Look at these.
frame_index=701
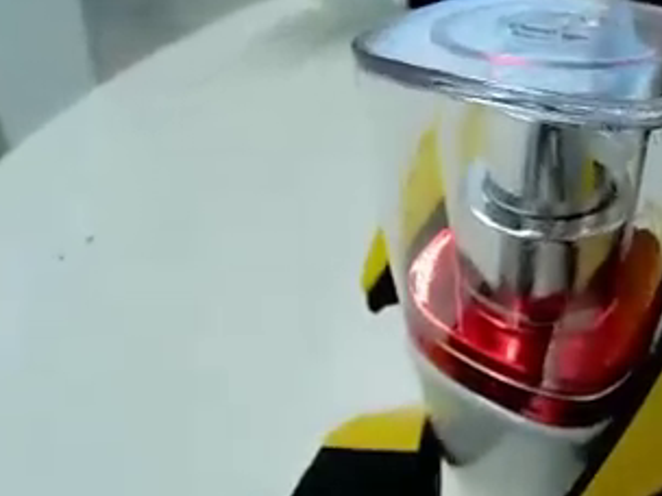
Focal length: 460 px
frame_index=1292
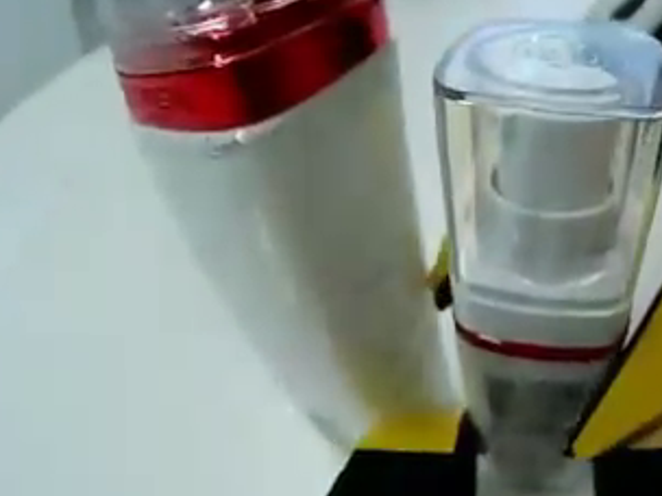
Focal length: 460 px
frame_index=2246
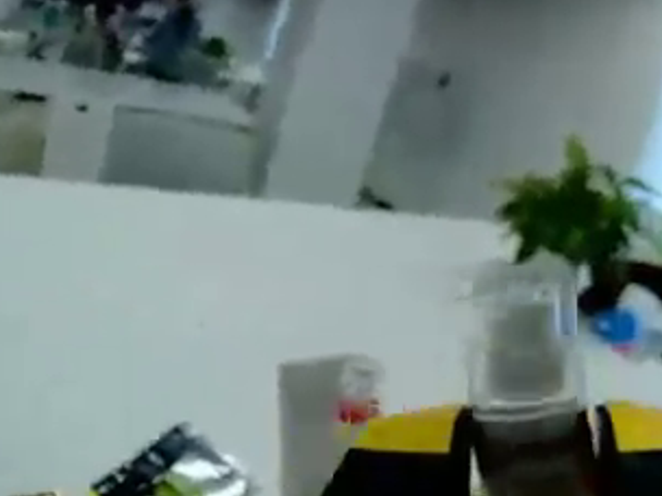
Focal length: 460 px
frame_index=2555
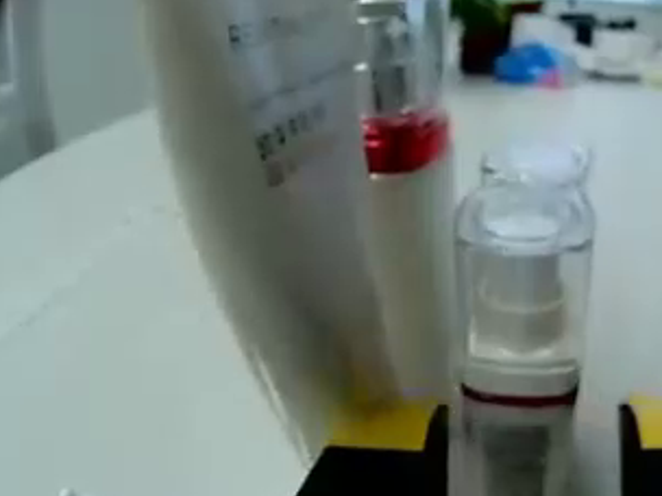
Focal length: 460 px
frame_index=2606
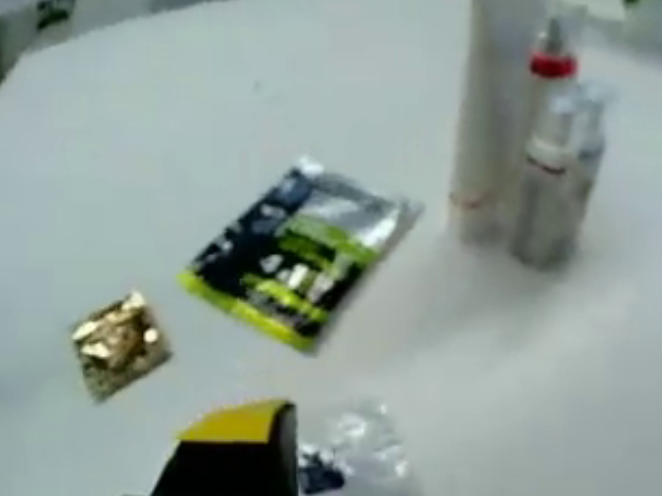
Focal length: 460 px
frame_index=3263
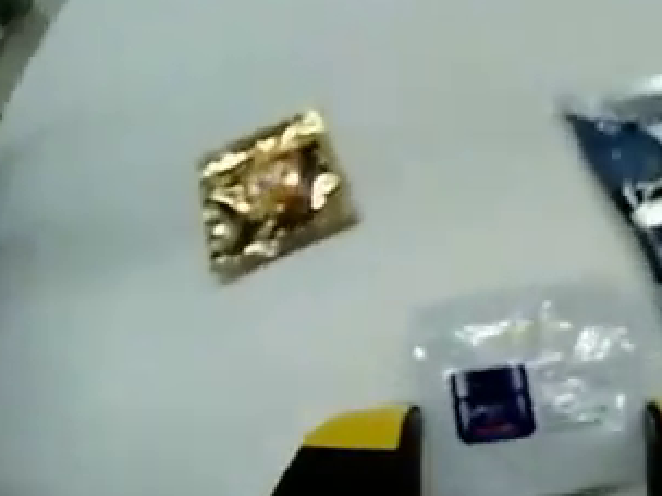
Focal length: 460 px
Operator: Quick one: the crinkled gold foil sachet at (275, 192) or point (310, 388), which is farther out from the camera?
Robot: The crinkled gold foil sachet at (275, 192).
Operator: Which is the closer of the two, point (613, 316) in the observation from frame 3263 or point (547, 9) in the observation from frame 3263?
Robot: Point (613, 316) in the observation from frame 3263.
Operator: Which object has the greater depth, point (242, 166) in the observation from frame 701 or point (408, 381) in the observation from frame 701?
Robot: Point (242, 166) in the observation from frame 701.
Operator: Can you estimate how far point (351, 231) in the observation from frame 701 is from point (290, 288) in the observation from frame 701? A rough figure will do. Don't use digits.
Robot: Six centimetres.
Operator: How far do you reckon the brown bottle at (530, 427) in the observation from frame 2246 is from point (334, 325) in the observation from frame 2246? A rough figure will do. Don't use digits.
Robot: Sixty-eight centimetres.
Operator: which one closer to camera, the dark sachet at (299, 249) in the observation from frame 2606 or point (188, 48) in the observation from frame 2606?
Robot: The dark sachet at (299, 249) in the observation from frame 2606.
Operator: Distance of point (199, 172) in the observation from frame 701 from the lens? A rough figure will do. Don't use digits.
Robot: Forty-two centimetres.
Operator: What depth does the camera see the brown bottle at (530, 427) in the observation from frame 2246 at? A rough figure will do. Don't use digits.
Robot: Nine centimetres.
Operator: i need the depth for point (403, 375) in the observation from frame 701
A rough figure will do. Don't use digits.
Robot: Twenty-one centimetres.
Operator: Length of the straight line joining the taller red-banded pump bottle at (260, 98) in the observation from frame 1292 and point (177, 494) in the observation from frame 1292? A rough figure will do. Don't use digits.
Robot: Fifteen centimetres.
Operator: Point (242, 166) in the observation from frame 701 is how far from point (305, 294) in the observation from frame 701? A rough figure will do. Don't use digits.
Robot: Nineteen centimetres.
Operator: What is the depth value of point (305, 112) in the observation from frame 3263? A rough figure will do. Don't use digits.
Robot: Twenty-one centimetres.
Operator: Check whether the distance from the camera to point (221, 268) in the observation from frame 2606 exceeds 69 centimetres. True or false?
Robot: False.
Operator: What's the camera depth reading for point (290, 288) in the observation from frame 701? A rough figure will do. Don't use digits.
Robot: Twenty-seven centimetres.
